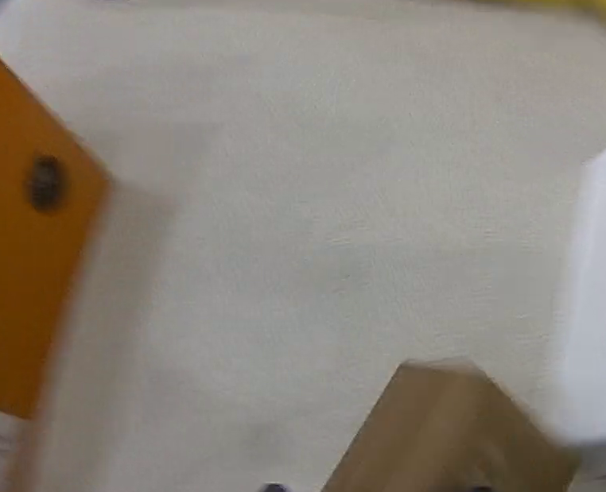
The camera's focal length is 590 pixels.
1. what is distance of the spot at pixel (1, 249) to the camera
23.8 centimetres
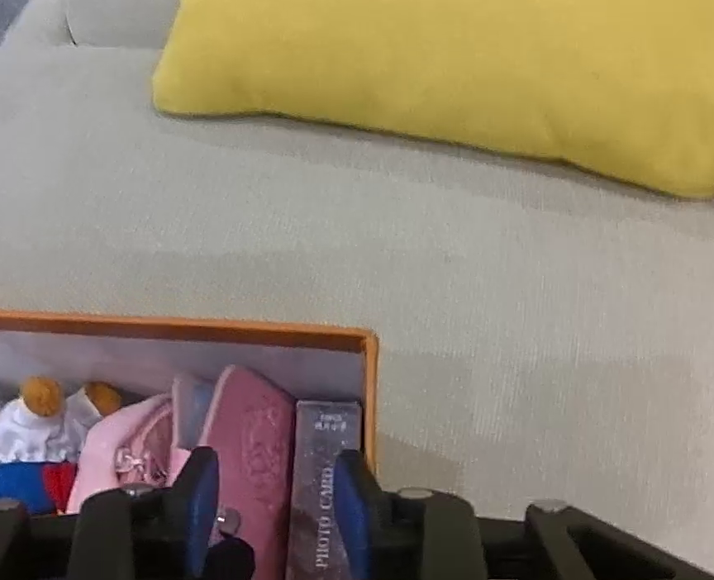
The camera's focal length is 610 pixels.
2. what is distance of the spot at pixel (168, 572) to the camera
8.8 centimetres
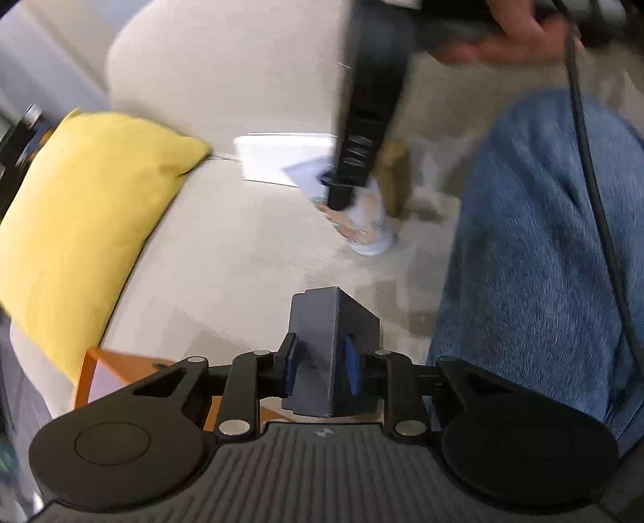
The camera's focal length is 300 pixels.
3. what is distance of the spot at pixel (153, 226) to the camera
35.5 centimetres
